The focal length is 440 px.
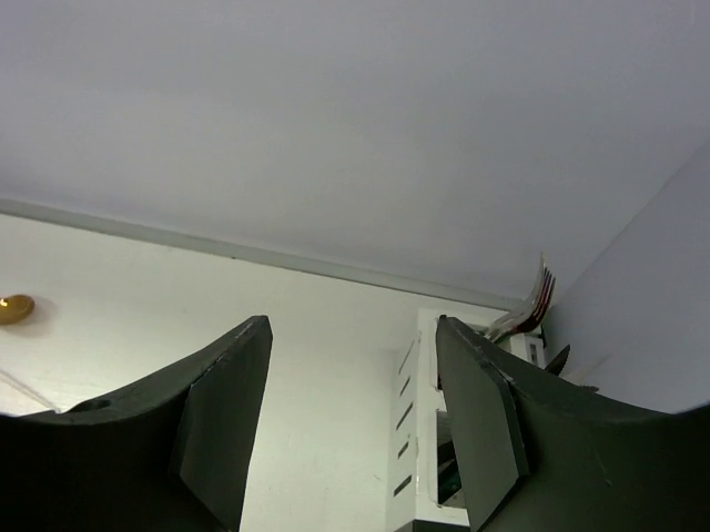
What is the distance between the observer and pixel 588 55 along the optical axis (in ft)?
1.198

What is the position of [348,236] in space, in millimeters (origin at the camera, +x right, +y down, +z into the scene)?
(-3, -37, 587)

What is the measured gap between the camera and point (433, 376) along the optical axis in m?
0.391

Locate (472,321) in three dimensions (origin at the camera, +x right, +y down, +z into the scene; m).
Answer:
(0.119, 0.057, 0.432)

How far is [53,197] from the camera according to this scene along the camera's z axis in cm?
60.8

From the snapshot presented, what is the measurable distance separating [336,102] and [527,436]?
412 millimetres

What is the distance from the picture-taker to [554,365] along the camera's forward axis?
351mm

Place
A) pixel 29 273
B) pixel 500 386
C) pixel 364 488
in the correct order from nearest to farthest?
pixel 500 386
pixel 364 488
pixel 29 273

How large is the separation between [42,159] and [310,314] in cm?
39.4

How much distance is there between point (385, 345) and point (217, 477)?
46.4cm

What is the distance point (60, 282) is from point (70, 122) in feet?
0.640

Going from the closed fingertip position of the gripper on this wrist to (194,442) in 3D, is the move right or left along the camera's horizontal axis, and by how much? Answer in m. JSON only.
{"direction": "left", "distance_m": 0.030}

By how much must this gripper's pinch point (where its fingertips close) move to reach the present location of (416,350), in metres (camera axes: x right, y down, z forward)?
(0.062, 0.062, 0.267)

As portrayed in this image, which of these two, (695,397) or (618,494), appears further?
(695,397)

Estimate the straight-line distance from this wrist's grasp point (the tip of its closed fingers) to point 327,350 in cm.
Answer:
39.6

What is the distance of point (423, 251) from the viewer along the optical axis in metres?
0.589

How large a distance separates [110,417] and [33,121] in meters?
0.586

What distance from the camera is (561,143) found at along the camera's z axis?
43.4 centimetres

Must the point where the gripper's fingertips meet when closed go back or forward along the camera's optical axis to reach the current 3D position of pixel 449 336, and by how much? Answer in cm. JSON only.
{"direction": "back", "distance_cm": 2.4}

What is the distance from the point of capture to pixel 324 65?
1.331ft

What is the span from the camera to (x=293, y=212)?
56.6 cm

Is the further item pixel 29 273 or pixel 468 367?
pixel 29 273

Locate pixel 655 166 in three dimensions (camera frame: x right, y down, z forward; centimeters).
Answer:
(30.8, -9.9, 43.8)

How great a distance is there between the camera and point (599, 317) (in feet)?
1.716

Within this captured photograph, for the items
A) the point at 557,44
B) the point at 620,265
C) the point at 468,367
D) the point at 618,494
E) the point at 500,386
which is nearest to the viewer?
the point at 618,494

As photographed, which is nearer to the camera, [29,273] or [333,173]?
[333,173]

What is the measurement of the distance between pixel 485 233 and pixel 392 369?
20.5cm
